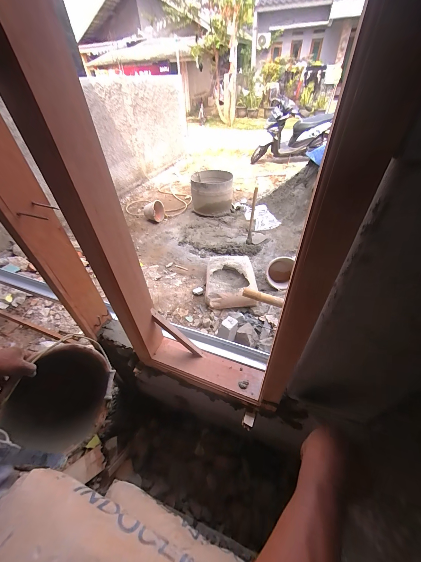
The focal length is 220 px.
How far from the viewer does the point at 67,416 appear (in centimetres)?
66.3

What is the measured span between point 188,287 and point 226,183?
152.4 cm

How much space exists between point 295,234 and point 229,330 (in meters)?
1.872

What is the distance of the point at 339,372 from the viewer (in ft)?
1.537

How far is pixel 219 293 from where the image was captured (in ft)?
5.684

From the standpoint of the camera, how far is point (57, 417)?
0.653 m

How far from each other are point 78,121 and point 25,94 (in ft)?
0.230

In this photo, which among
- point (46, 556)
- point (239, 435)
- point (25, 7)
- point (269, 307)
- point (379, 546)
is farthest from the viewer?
point (269, 307)

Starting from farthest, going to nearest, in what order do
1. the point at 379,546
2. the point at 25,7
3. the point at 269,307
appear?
the point at 269,307
the point at 379,546
the point at 25,7

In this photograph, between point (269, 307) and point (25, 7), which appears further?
point (269, 307)

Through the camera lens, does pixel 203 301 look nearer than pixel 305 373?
No

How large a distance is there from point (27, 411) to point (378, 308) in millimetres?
893

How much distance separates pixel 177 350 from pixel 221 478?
0.610 m

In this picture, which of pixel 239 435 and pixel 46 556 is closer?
pixel 46 556

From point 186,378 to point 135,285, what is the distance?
383mm

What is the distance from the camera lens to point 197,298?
1.844m

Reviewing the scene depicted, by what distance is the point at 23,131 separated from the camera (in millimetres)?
330

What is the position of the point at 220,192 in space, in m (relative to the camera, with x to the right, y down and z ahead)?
(0.127, -1.080, 2.689)

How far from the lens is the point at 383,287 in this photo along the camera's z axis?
0.999 feet

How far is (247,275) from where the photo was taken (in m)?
1.917

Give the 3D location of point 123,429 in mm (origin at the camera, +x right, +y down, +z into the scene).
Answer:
(-424, 725, 1083)

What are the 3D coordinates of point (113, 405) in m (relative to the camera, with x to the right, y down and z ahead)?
(-0.529, 0.675, 1.202)

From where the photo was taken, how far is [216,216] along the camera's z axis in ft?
9.434
